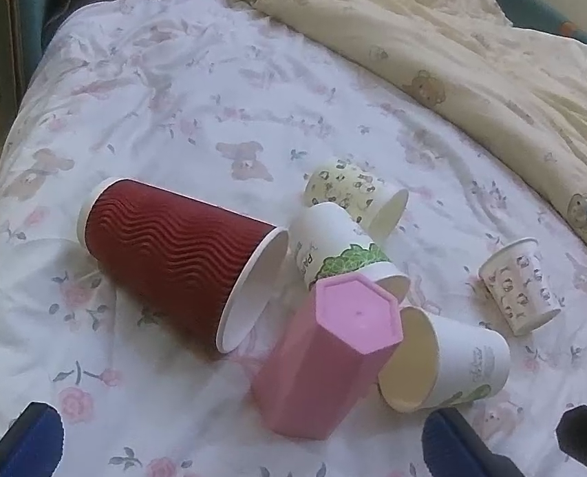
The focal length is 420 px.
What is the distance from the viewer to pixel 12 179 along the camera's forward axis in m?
0.305

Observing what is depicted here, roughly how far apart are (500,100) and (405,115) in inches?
6.50

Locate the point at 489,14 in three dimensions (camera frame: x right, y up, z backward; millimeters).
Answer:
(649, 733, -1131)

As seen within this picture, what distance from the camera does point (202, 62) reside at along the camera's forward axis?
1.717ft

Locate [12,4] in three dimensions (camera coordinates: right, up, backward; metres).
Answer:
(-0.320, 0.297, -0.369)

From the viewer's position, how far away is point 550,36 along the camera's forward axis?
0.845 metres

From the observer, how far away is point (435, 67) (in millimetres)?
589

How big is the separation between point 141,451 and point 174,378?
53 mm

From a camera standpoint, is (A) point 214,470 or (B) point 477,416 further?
(B) point 477,416

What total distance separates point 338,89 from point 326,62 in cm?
8.1

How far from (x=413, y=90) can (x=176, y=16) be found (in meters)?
0.389

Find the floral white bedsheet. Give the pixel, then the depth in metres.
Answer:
(239,133), 0.445 metres

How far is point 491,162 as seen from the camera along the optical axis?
0.549 m

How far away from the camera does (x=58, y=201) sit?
0.947ft

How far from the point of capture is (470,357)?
25.5 cm

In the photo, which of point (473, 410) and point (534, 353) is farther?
point (534, 353)

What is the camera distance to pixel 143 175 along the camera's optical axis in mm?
351

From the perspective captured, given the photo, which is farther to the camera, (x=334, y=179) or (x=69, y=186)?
(x=334, y=179)
